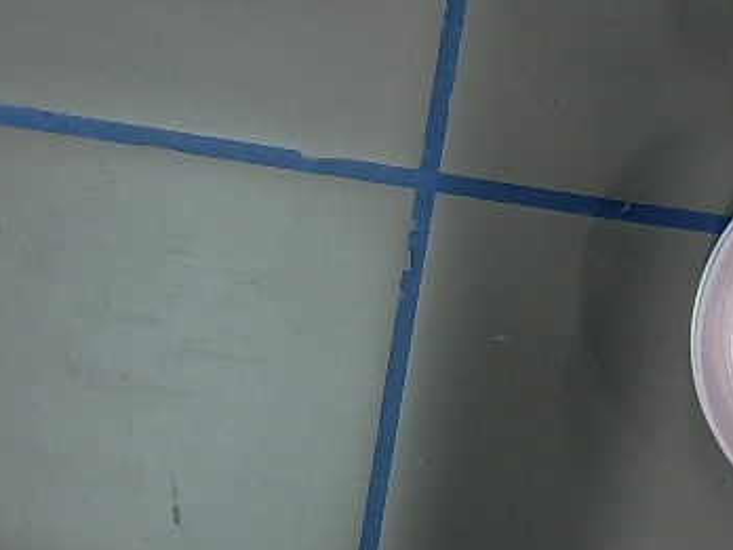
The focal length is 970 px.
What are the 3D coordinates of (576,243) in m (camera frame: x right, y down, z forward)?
(0.107, -0.016, 0.492)

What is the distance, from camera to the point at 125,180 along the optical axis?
0.499 metres

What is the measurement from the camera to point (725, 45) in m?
0.472

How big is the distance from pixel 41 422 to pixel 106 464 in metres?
0.040

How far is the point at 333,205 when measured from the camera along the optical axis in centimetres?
49.5

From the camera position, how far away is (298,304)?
0.504 metres

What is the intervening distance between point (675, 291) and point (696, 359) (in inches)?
1.49

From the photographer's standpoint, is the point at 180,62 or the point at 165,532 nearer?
the point at 180,62

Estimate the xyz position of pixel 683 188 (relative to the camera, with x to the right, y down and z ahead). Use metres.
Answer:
(0.161, -0.044, 0.484)

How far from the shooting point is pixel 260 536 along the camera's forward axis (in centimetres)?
52.7

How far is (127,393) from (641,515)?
0.913 feet

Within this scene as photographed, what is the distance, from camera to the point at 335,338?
0.506 metres

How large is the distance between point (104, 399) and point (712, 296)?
1.039 feet

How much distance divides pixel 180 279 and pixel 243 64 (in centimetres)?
11.4

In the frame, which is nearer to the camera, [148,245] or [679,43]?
[679,43]

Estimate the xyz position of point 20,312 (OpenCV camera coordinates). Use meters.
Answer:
(-0.178, 0.019, 0.514)

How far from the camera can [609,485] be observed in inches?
20.17

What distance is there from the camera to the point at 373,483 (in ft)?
1.701

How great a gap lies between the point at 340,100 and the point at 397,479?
0.200 m

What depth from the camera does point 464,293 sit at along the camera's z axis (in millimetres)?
499
